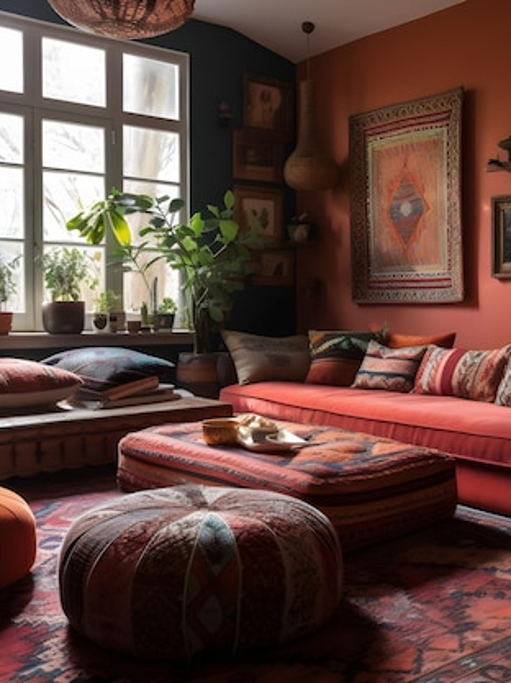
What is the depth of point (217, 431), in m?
3.352
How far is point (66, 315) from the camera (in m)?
5.020
